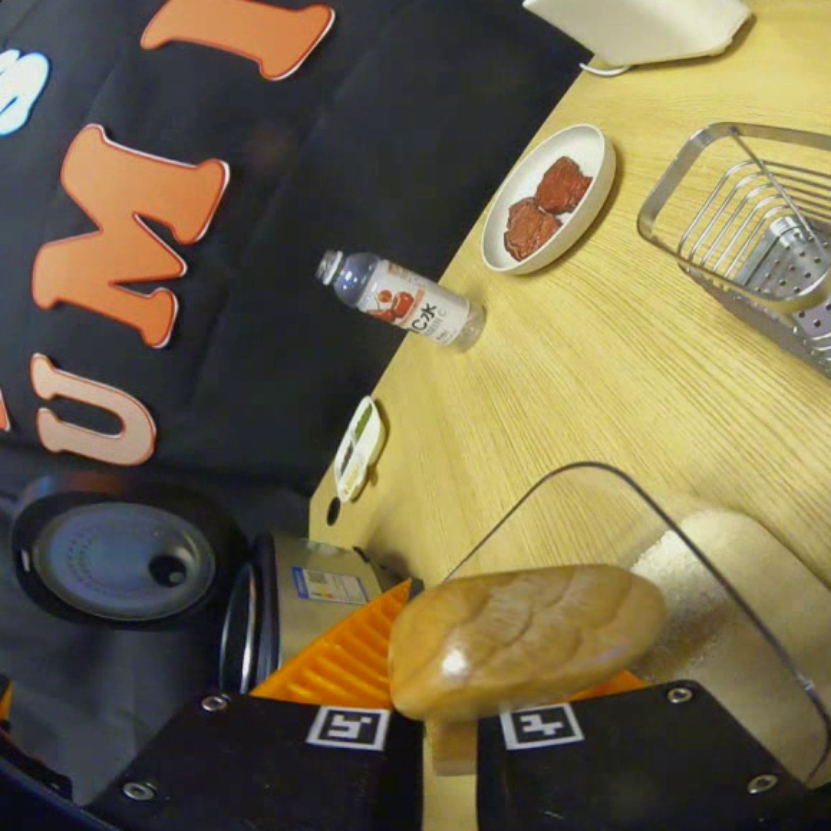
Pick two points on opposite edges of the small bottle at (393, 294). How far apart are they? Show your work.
True size ≈ 18.6 cm
Endpoints: (320, 263), (480, 331)
Apparent size = √((480 - 320)² + (331 - 263)²) = 174 px
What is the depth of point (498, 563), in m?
0.319
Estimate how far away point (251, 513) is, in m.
0.970
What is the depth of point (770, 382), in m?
0.188
